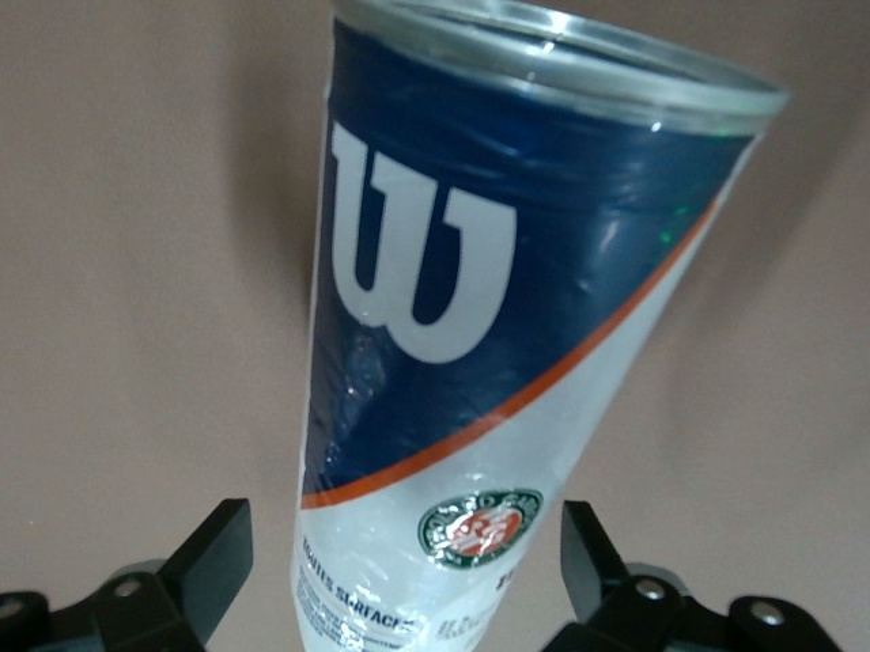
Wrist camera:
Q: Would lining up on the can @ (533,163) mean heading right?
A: Yep.
